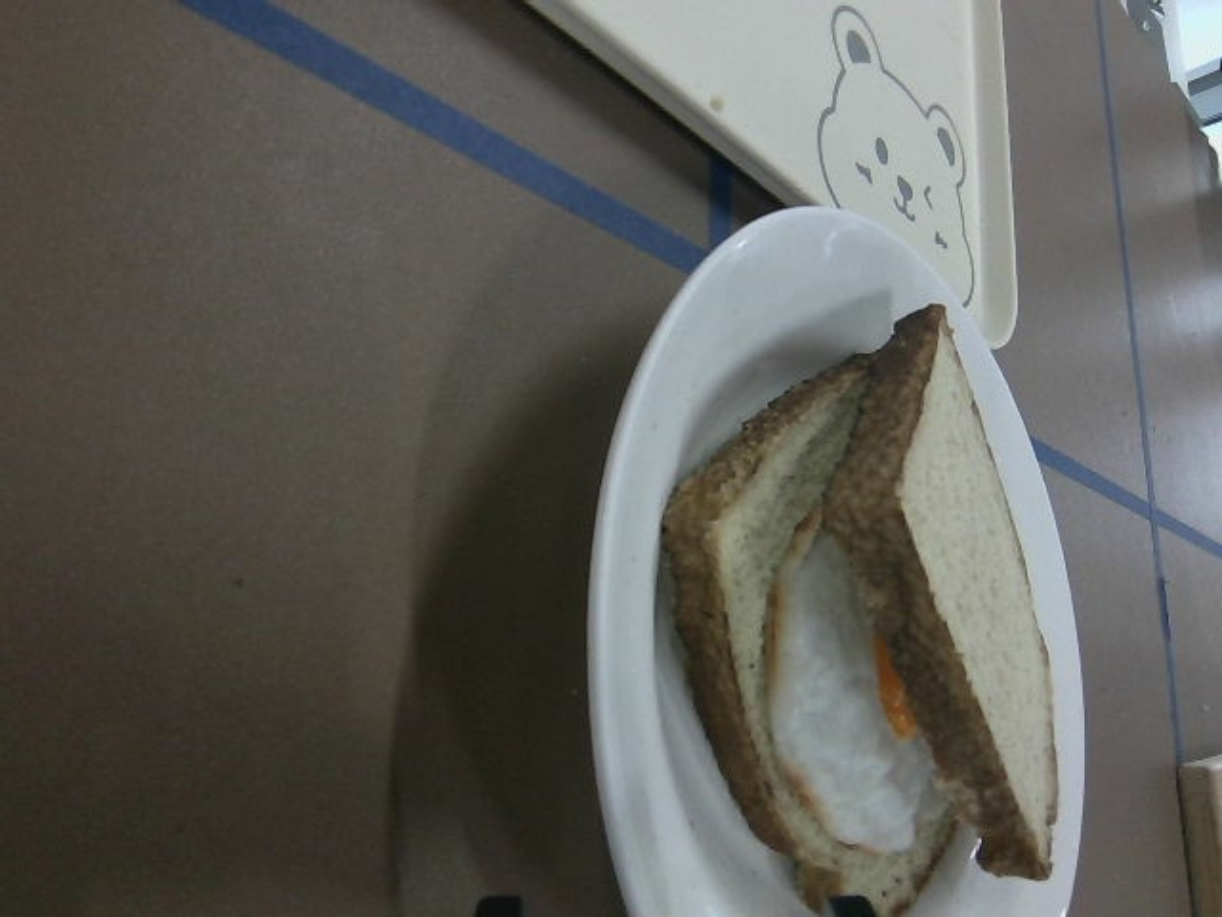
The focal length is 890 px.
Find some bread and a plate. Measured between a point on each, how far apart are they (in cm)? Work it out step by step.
Bread: pixel (919, 511), depth: about 18.6 cm
Plate: pixel (808, 287), depth: about 22.5 cm
Difference in the image plane: about 5.6 cm
Depth difference = 22.5 - 18.6 = 3.9 cm
Total distance = sqrt(difference in the image plane^2 + depth difference^2) = sqrt(5.6^2 + 3.9^2) = 6.8 cm
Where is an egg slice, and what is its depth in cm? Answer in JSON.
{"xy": [863, 774], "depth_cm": 20.0}
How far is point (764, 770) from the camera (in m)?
0.19
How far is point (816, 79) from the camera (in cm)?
30.9
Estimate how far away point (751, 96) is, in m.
0.28
